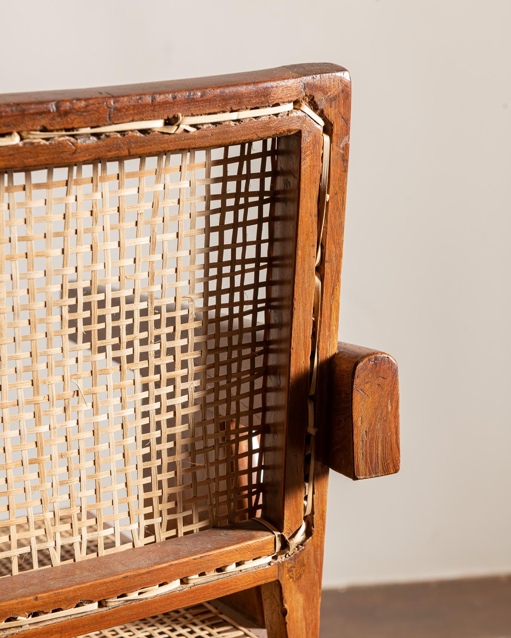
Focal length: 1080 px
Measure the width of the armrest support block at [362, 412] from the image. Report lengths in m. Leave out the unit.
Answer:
0.049
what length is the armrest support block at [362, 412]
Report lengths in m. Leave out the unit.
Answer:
0.090
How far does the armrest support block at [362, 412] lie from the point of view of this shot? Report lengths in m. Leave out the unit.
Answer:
0.733
